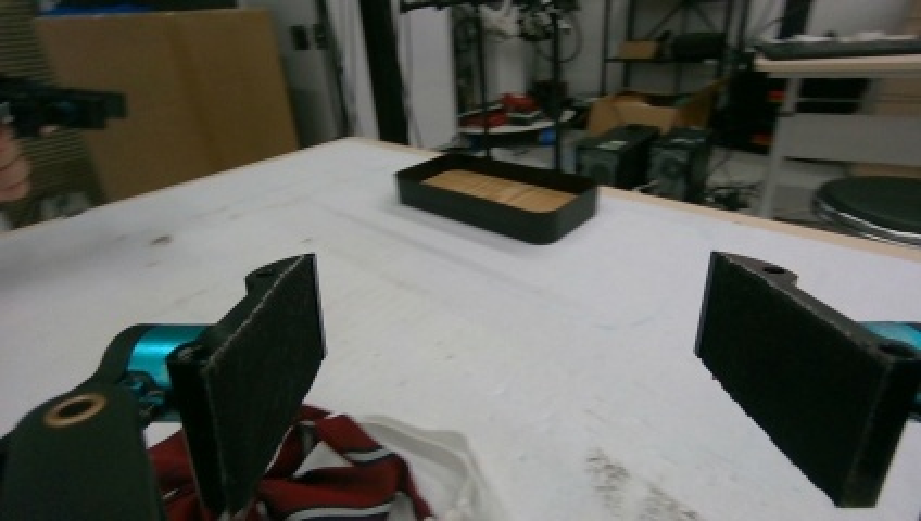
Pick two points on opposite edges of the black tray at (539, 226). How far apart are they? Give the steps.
Physical span ≈ 19.4 cm
Edges: (399, 181), (592, 215)
Span in the image = sqrt((592 - 399)^2 + (215 - 181)^2) = 196 px
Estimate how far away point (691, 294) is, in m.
0.32
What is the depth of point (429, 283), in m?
0.35
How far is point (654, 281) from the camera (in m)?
0.33
